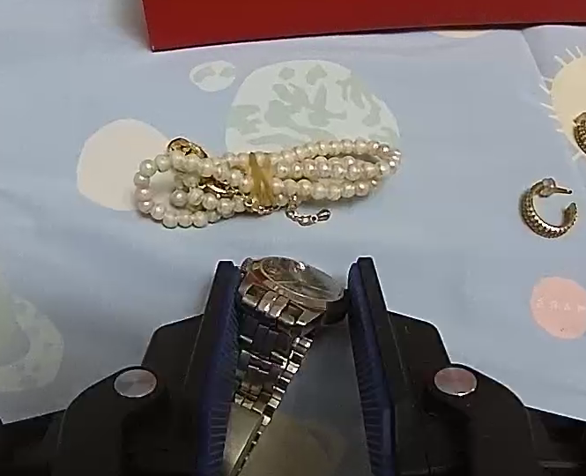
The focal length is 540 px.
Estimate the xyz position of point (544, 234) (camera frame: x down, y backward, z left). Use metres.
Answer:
(0.001, -0.147, -0.073)

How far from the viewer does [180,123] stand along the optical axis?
6.12 inches

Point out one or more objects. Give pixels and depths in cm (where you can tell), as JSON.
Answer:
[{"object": "pearl bracelet", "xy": [264, 179]}, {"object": "silver watch", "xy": [288, 284], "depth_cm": 12.5}]

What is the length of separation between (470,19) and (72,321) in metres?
0.164

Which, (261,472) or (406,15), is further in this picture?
(406,15)

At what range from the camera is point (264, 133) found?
0.156 meters

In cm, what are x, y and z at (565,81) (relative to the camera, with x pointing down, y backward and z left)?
(-5.4, -17.7, -10.1)

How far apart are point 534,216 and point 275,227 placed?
7.4 cm

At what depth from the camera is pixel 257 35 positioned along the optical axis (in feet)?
0.561

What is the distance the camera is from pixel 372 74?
0.170 metres

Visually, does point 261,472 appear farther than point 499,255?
No

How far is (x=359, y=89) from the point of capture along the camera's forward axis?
0.166 meters

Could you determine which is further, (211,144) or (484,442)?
(211,144)

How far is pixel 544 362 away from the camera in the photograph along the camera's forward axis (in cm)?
13.0

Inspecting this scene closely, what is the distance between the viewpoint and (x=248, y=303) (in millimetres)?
121

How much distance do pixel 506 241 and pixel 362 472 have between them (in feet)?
0.245

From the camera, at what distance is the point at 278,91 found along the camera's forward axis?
164mm

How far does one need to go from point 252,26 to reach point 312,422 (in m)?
0.121
